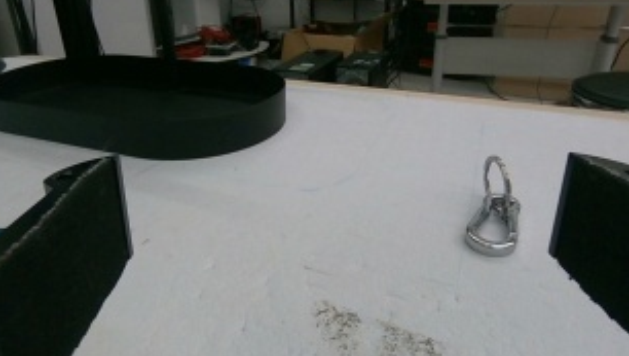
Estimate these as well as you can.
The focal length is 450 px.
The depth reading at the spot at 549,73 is 1.63 m.
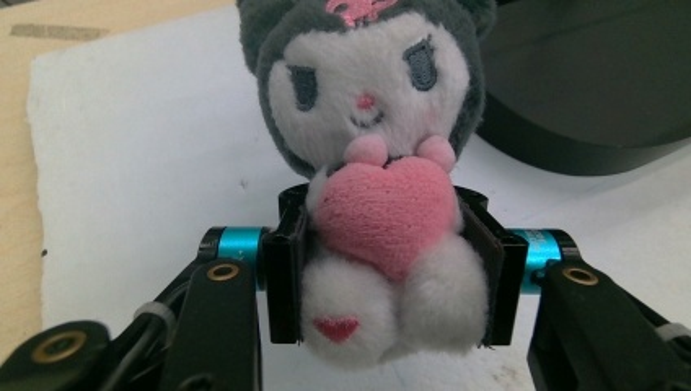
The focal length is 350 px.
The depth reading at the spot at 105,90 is 0.20 m.
